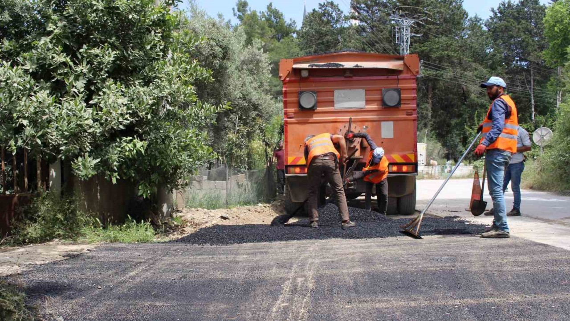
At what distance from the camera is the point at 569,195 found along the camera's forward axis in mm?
13539

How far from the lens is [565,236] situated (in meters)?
5.61

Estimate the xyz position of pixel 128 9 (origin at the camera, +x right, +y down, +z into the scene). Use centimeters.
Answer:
(-204, -197, 673)

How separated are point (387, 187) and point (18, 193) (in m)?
5.88

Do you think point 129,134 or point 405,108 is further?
point 405,108

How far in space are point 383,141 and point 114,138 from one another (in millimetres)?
4555

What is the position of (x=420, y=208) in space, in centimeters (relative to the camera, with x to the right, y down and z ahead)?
(293, 104, 1113)

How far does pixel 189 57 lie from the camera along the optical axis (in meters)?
7.77

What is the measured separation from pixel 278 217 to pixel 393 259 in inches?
161

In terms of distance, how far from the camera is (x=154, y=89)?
6.79 m

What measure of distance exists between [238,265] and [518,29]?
2184 inches

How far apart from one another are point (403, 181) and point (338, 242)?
4053 mm

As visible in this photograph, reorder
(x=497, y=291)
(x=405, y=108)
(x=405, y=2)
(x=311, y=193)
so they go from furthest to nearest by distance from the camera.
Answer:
(x=405, y=2) → (x=405, y=108) → (x=311, y=193) → (x=497, y=291)

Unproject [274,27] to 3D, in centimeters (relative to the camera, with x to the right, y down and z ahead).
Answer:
(-139, -1695, 6569)

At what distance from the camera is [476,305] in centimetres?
338

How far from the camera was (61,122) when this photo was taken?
593 centimetres

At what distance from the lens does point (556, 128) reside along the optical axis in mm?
15617

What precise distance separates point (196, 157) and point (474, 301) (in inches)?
188

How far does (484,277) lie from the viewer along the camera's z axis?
3908 mm

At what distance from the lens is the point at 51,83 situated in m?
6.55

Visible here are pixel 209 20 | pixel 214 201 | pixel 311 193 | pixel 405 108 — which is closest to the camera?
pixel 311 193

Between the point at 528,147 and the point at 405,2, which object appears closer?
the point at 528,147

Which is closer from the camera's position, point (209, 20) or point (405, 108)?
point (405, 108)
